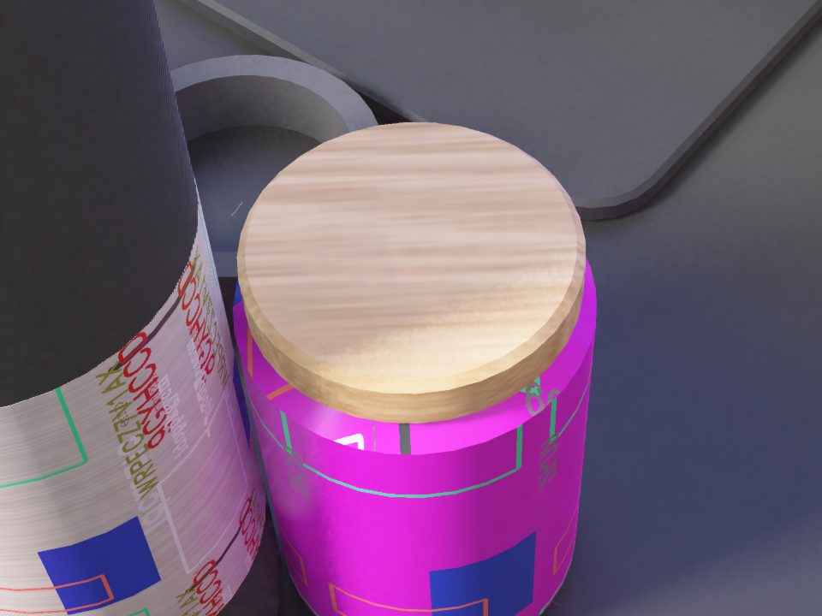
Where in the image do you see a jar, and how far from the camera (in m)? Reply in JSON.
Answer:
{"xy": [419, 370], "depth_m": 0.311}

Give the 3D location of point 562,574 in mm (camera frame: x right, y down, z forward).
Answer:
(41, 71, 412)

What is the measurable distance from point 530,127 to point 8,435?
26.8 centimetres

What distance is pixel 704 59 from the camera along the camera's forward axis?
53.0cm

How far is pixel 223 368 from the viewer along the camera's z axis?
1.099 ft

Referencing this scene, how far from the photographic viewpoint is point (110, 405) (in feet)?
0.966

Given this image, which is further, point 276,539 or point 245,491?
point 276,539

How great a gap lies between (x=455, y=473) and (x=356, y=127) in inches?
7.63

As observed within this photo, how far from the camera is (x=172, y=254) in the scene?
0.289 metres

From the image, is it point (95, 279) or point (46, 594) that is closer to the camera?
point (95, 279)

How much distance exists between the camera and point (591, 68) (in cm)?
53.0

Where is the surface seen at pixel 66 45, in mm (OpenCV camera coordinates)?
(-52, -40, 233)

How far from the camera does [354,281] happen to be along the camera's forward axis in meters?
0.326

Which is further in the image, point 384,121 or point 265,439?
point 384,121

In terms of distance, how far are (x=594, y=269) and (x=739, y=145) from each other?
2.87 inches

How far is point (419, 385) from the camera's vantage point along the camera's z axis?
31.0 cm

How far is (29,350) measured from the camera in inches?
10.65

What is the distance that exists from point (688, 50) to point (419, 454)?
10.21 inches
